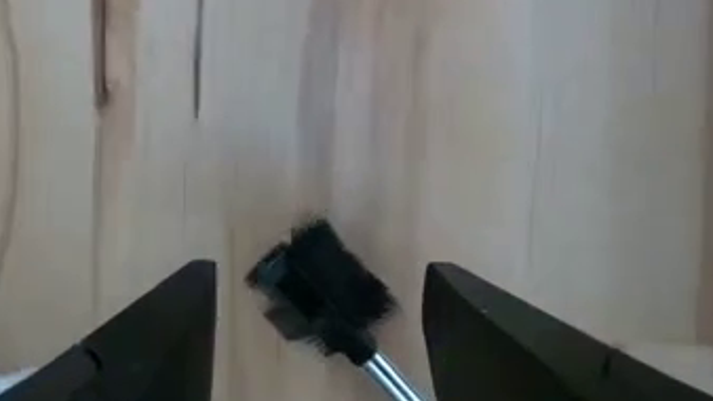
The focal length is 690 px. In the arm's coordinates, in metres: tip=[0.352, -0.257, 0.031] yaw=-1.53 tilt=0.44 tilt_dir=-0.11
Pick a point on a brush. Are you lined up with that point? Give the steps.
Brush: at (330, 298)
Spot straight below the gripper: (294, 272)
Gap right in the picture ≈ 0.008 m
Gap up in the picture ≈ -0.005 m
Picture right, in the arm's axes = (cos(yaw), sin(yaw)) = (cos(-1.53), sin(-1.53)) = (0.041, -0.999)
Picture up, in the arm's axes = (-sin(yaw), cos(yaw)) = (0.999, 0.041)
Move = gap right × picture right + gap up × picture up = 0.008 × (0.041, -0.999) + (-0.005) × (0.999, 0.041) = (-0.005, -0.008) m
New position = tip + move = (0.352, -0.257) + (-0.005, -0.008) = (0.347, -0.265) m
Length of the move = √((-0.005)² + (-0.008)²) = 0.009 m
Lined up (within 0.02 m)? 0.009 < 0.02, so yes
